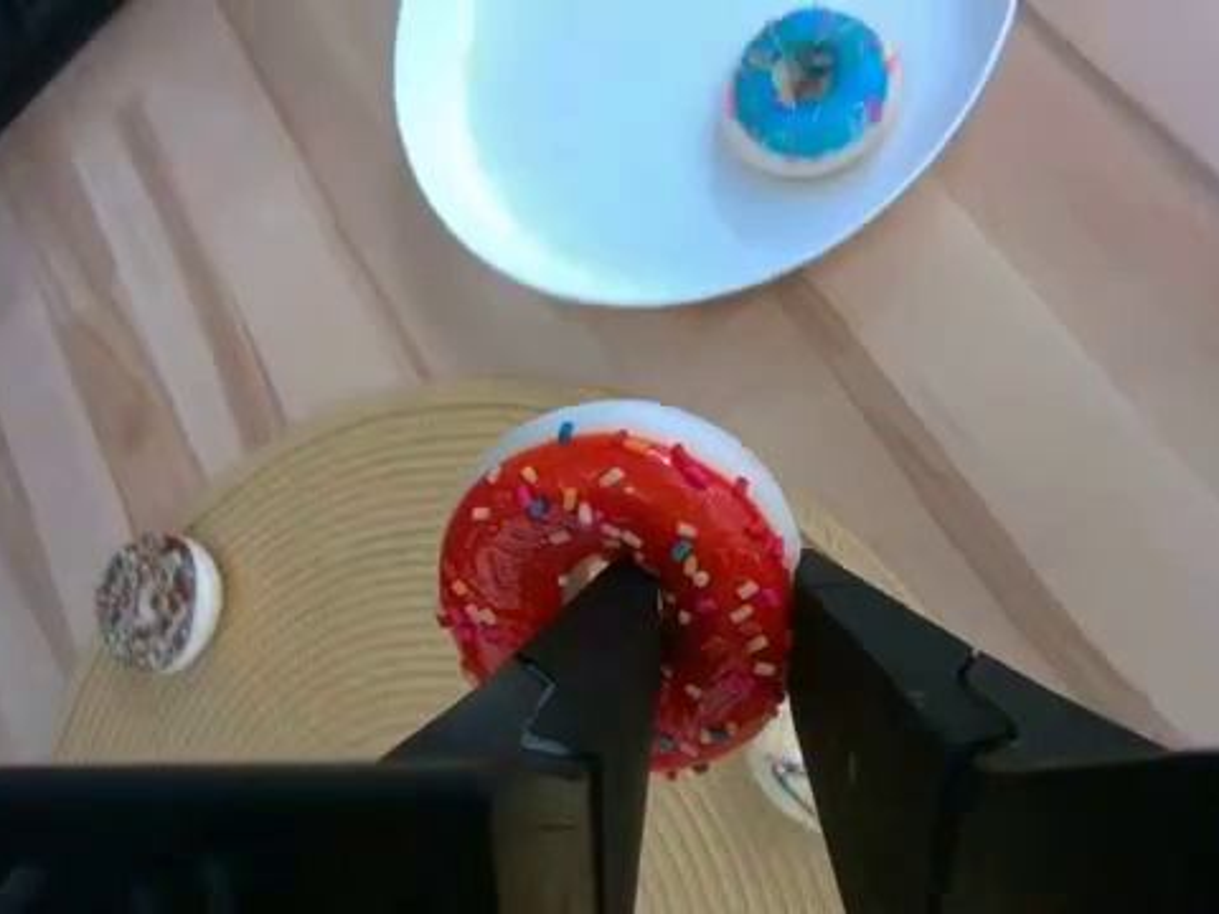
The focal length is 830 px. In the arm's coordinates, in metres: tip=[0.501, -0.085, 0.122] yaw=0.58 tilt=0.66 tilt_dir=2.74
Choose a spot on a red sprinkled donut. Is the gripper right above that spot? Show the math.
Red sprinkled donut: at (717, 575)
Spot straight below the gripper: (735, 593)
Error right in the picture: about 0.003 m
Error up in the picture: about 0.001 m
Picture right, in the arm's axes = (cos(yaw), sin(yaw)) = (cos(0.58), sin(0.58)) = (0.836, 0.548)
Picture up, in the arm's axes = (-sin(yaw), cos(yaw)) = (-0.548, 0.836)
Move = error right * picture right + error up * picture up = 0.003 * (0.836, 0.548) + 0.001 * (-0.548, 0.836) = (0.002, 0.002) m
New position = tip + move = (0.501, -0.085) + (0.002, 0.002) = (0.503, -0.083) m
Distance to move = sqrt(0.002^2 + 0.002^2) = 0.003 m
Lined up (within 0.02 m)? 0.003 < 0.02, so yes
